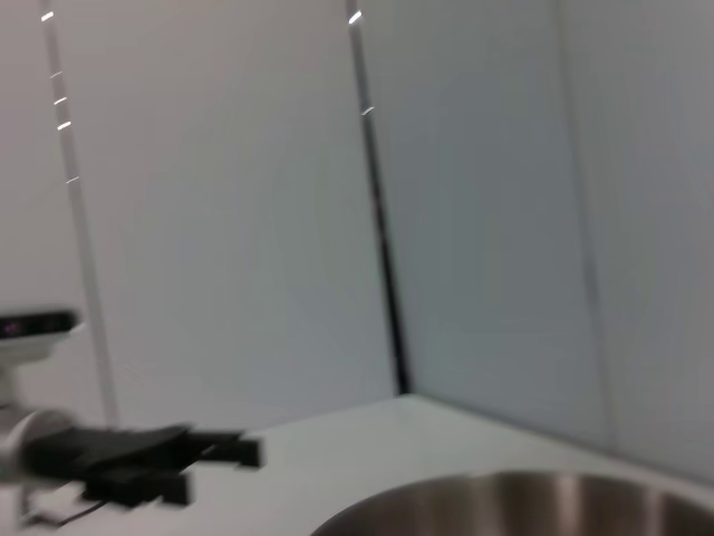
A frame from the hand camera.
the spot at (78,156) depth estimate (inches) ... 33
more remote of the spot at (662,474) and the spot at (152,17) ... spot at (152,17)
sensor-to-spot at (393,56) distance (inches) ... 36
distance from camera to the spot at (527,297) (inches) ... 30
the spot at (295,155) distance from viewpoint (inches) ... 38
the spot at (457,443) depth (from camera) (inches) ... 31
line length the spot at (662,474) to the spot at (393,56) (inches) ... 24
